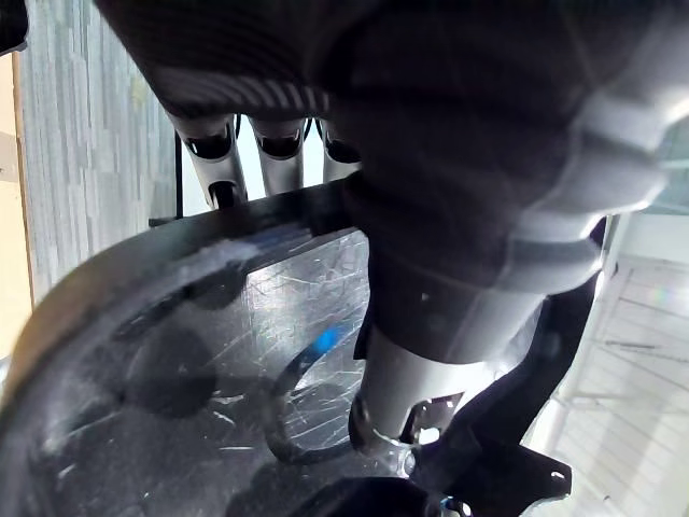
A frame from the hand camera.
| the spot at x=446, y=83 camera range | 5.2 cm |
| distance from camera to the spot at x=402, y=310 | 7.2 cm |
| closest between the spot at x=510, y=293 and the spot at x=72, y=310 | the spot at x=510, y=293 |
